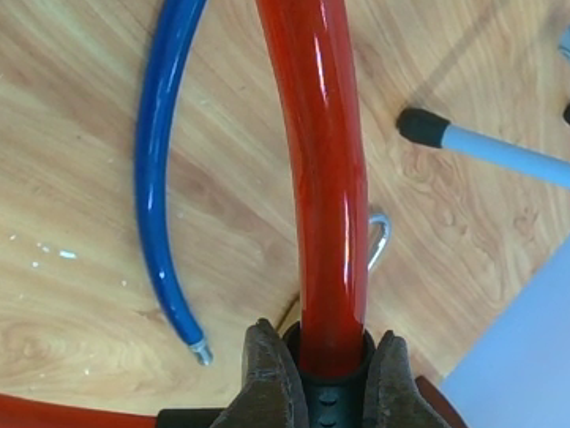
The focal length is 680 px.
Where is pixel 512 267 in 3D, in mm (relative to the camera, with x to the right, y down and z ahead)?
(241, 57, 700)

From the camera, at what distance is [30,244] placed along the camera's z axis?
27.2 cm

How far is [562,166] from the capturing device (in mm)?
352

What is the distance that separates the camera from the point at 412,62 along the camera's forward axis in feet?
1.210

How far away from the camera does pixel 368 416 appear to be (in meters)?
0.097

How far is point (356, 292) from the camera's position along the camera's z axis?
4.68 inches

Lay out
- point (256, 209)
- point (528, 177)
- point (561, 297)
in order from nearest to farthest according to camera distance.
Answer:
point (256, 209) → point (528, 177) → point (561, 297)

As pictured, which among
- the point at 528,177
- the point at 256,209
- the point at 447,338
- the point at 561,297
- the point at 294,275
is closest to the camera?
the point at 256,209

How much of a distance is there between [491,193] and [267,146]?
0.910 ft

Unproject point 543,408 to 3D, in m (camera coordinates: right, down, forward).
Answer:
(0.308, 0.230, 0.770)

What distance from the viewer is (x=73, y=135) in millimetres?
257

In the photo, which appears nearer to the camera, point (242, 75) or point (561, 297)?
point (242, 75)

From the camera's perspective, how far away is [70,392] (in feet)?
1.110

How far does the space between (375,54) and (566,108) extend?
272 millimetres

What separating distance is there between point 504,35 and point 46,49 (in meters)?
0.287

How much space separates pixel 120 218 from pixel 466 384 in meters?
0.634

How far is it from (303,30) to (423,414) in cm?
5.8

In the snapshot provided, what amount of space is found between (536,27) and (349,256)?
0.376m

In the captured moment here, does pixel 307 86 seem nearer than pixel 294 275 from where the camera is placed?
Yes

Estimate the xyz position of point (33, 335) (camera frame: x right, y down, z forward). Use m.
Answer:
(-0.107, 0.053, 0.301)

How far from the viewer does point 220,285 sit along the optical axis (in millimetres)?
369

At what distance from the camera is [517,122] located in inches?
19.67

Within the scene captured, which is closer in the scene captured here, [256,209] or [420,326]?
[256,209]
